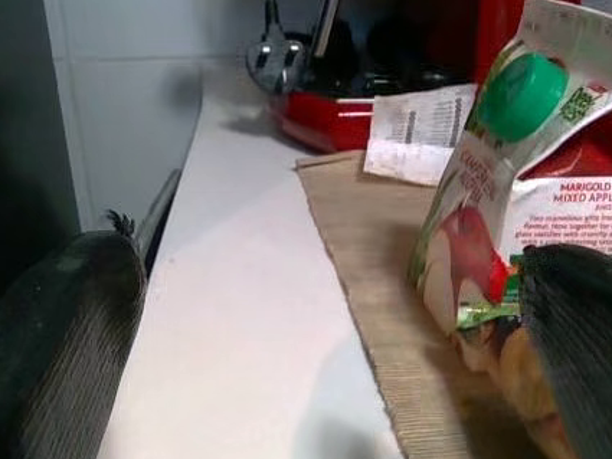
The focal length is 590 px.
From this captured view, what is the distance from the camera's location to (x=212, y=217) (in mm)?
328

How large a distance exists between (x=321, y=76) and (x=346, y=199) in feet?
0.532

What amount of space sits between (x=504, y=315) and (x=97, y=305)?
5.27 inches

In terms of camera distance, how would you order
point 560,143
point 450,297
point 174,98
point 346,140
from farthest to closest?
point 174,98 → point 346,140 → point 450,297 → point 560,143

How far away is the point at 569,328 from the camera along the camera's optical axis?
0.086 meters

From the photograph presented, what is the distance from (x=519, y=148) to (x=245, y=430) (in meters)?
0.119

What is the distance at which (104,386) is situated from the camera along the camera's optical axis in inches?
3.21

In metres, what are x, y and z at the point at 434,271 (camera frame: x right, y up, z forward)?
(0.048, -0.015, 0.221)

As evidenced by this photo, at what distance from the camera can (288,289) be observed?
0.836 ft

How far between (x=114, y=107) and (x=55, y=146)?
86 millimetres

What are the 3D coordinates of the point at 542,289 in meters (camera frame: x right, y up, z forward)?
(0.037, -0.009, 0.094)

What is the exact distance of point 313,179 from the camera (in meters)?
0.373

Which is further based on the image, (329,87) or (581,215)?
(329,87)

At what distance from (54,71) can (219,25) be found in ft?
0.543

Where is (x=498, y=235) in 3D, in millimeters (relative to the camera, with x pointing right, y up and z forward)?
(57, -2, 175)

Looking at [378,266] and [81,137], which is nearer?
[378,266]

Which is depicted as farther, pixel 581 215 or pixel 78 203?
pixel 78 203

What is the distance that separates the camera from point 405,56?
0.489 m

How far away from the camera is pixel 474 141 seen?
0.202 metres

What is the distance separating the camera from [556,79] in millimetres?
178

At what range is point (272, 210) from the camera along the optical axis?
33.4cm

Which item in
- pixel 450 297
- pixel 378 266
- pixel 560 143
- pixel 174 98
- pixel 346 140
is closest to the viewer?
pixel 560 143

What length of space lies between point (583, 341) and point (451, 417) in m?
0.105
